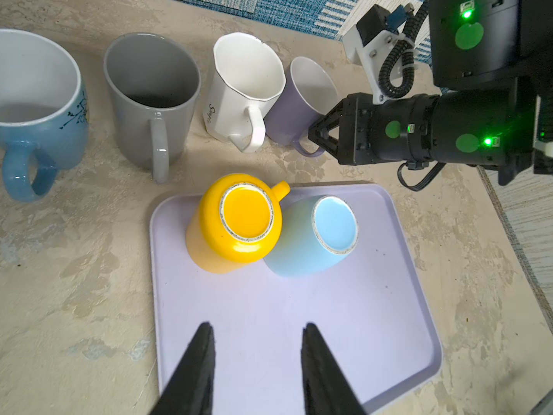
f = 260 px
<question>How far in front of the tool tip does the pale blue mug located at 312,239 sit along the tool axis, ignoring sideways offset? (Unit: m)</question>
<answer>0.140m</answer>
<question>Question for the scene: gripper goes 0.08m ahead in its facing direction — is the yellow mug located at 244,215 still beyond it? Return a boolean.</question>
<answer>true</answer>
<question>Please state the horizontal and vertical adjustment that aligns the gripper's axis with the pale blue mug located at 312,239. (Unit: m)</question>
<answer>right by 0.045m; down by 0.062m</answer>
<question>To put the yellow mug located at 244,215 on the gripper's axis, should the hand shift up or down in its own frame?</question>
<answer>down</answer>
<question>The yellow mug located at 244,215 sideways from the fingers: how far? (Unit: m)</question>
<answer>left by 0.018m</answer>
